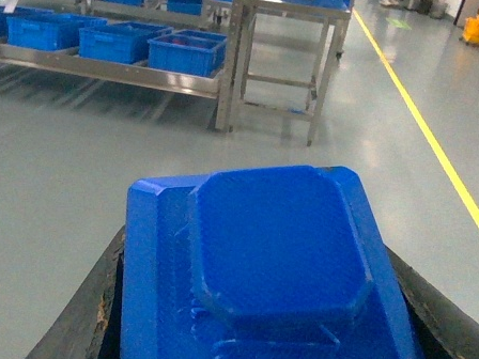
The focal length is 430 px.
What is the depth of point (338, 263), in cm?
6.5
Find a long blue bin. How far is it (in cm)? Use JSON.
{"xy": [260, 281], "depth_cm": 6.3}
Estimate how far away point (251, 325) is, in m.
0.061
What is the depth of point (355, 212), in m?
0.072
